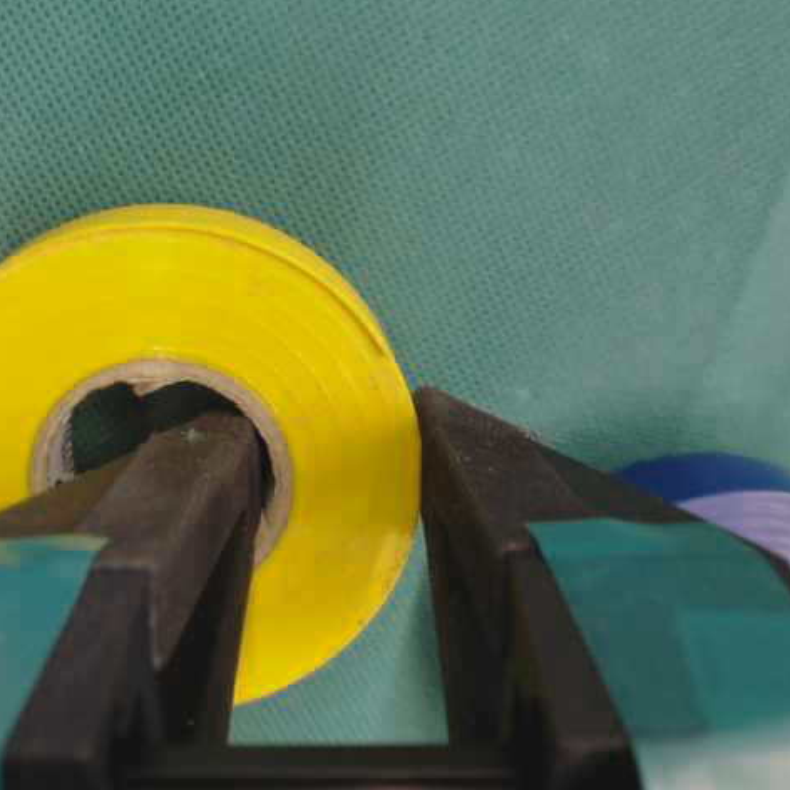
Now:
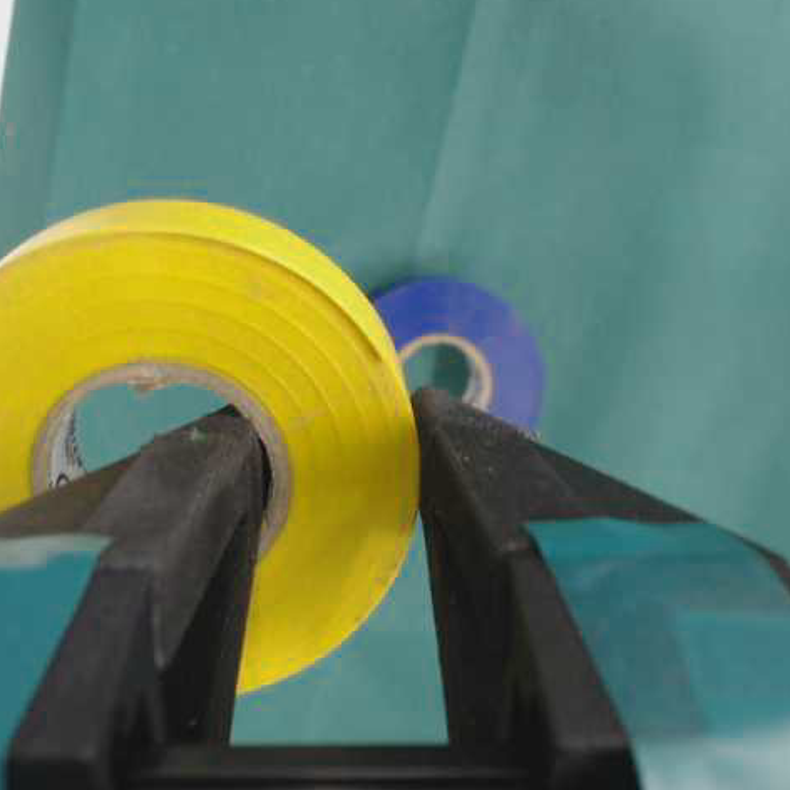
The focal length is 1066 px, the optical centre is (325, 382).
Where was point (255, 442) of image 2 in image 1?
moved
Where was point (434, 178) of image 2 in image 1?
[753, 246]
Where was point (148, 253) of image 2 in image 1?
moved
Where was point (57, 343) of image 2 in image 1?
moved
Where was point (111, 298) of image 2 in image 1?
moved
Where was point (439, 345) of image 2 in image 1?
hidden
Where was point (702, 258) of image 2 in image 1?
out of view
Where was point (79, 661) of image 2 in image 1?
on the gripper
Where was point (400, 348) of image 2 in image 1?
hidden
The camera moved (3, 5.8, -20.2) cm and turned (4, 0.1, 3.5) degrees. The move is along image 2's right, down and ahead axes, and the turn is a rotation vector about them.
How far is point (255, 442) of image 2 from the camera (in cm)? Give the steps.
In image 1: it moved, so can't triangulate
Depth ≈ 14.1 cm
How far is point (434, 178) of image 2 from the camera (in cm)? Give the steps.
In image 1: (753, 246)
Lens distortion: small
Corrected for the turn = (753, 246) rotated by (-4, -0.1, -3.5) degrees = (741, 296)
Disparity in x = 741 - 434 = 307 px
Pixels from centre = 741 - 325 = 416 px
Depth = (focal length × move right - pixels from centre × move ahead) / disparity = (1066 × 3 - 416 × (-20.2)) / 307 = (3198 - (-8403.2)) / 307 = 11601.2 / 307 = 37.8 cm
